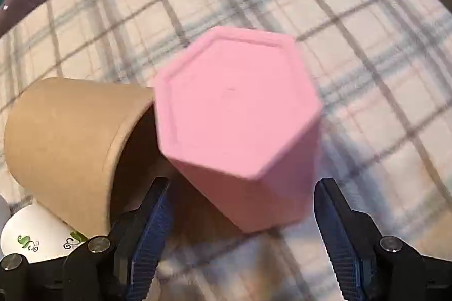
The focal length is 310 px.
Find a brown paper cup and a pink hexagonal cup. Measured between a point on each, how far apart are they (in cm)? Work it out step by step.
Brown paper cup: pixel (82, 148), depth ≈ 10.4 cm
Pink hexagonal cup: pixel (236, 102), depth ≈ 9.0 cm
Difference across the image ≈ 6.0 cm
Depth difference = 10.4 - 9.0 = 1.4 cm
Straight-line distance = √(difference across the image² + depth difference²) = √(6.0² + 1.4²) = 6.2 cm
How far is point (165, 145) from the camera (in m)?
0.088
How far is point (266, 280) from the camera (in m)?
0.152
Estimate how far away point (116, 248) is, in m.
0.074
